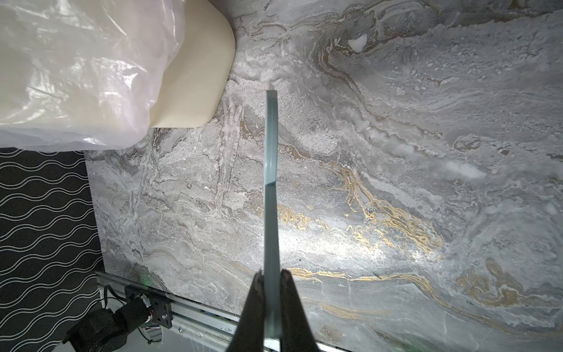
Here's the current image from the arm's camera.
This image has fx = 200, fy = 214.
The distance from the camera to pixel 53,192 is 61 centimetres.
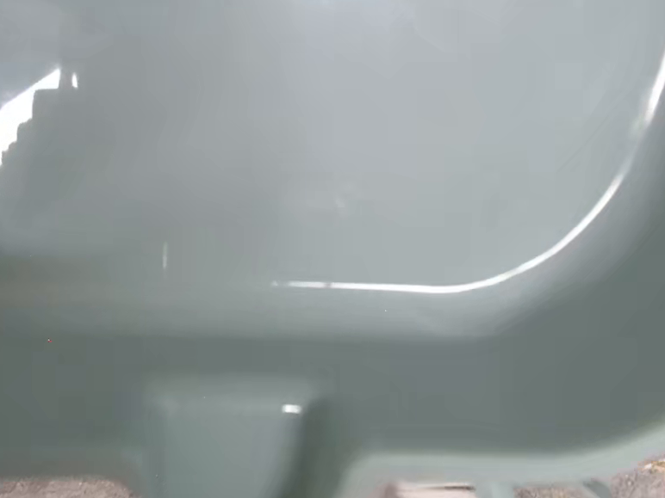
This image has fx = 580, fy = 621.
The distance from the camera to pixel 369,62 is 7 centimetres.
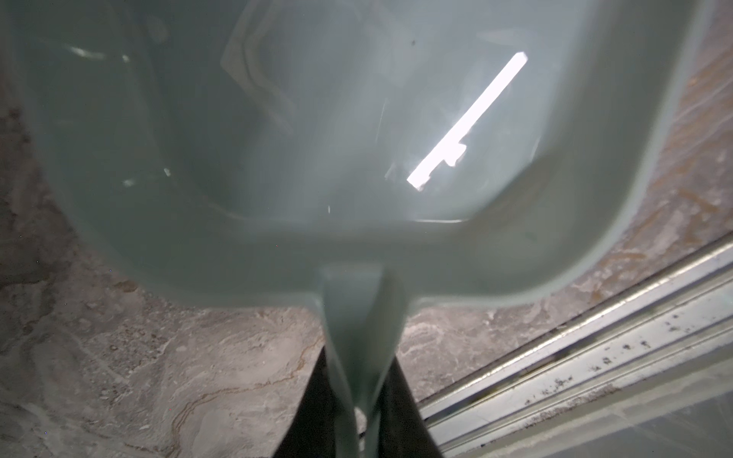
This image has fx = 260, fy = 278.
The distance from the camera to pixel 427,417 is 16 centimetres.
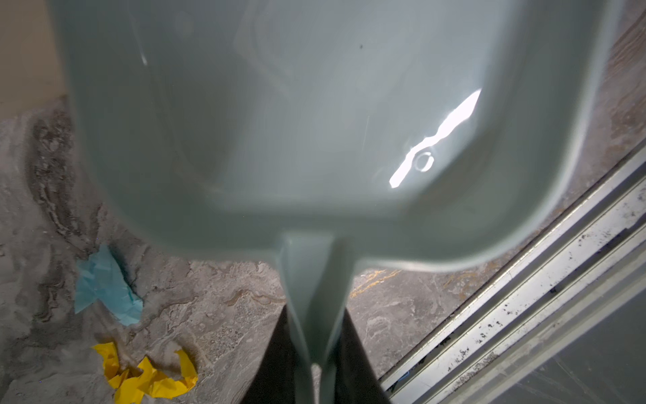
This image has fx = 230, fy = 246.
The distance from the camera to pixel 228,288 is 23 centimetres.
